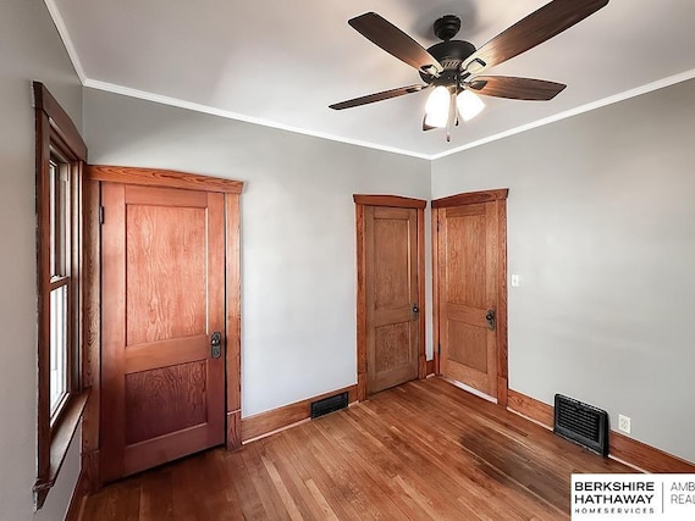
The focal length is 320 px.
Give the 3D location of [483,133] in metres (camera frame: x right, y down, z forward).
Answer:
(1.33, -1.23, 3.06)

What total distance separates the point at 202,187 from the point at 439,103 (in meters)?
1.78

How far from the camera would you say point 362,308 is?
10.8 feet

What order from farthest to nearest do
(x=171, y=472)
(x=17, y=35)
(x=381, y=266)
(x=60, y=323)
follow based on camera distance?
(x=381, y=266)
(x=171, y=472)
(x=60, y=323)
(x=17, y=35)

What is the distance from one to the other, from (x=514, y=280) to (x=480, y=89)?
6.51ft

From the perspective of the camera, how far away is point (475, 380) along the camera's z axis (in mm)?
3383

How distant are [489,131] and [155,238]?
2.99 meters

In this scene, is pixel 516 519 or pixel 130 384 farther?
pixel 130 384

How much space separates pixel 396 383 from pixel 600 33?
10.9 feet

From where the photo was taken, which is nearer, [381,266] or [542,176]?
[542,176]

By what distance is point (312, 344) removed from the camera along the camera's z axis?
3002 millimetres

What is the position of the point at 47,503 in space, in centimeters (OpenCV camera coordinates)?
(-131, 106, 145)

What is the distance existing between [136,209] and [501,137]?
3.19 metres

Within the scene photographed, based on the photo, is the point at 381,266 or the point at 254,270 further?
the point at 381,266

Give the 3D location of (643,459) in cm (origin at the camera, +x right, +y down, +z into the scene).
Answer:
(207, 139, 215)

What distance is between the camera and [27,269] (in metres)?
1.22

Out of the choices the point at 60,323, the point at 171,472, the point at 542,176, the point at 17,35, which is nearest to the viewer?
the point at 17,35

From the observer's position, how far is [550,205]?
2.71 metres

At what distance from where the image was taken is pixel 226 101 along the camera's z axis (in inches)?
94.8

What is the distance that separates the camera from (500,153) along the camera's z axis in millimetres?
3093

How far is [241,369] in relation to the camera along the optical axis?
2.63 metres

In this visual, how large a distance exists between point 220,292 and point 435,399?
93.2 inches

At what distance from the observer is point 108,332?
7.18ft
